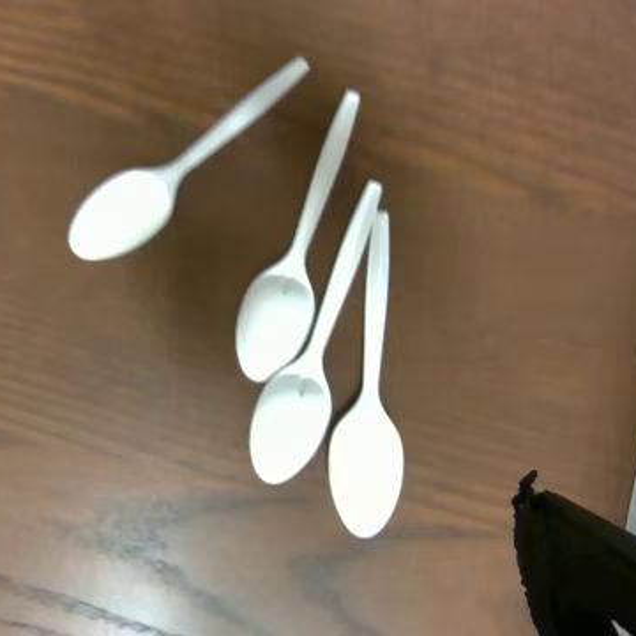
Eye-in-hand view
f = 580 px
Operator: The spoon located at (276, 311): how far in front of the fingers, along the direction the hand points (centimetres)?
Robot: 20cm
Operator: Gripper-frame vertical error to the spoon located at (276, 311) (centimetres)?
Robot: 6cm down
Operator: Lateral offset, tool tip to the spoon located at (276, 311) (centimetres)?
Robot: 2cm to the right
